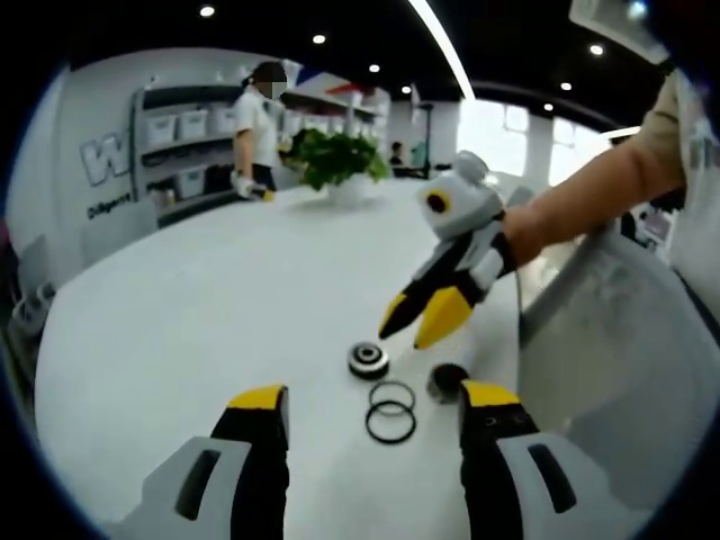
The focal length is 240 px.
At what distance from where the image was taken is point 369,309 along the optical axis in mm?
330

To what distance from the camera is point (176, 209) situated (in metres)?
1.47

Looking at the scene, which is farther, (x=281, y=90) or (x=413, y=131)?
(x=413, y=131)

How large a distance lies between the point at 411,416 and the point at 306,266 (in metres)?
0.33

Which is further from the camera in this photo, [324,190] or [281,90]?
[281,90]

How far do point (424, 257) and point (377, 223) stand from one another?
248 mm

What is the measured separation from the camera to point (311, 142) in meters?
0.76

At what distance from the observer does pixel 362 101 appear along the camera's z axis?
128.57 inches

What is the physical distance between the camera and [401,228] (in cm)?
65.0

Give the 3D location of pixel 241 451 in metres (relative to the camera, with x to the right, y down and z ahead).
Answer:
(-0.040, 0.055, 0.052)

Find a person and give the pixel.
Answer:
(261, 113)

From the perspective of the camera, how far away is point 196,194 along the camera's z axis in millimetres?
1718

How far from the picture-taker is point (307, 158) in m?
0.76

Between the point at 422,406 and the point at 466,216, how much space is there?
7.19 inches

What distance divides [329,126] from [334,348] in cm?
347.1

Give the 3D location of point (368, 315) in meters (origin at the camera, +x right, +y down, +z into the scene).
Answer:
(-0.001, 0.052, 0.318)

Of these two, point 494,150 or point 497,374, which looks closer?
point 497,374

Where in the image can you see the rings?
(390, 411)

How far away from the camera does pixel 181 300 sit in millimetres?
321
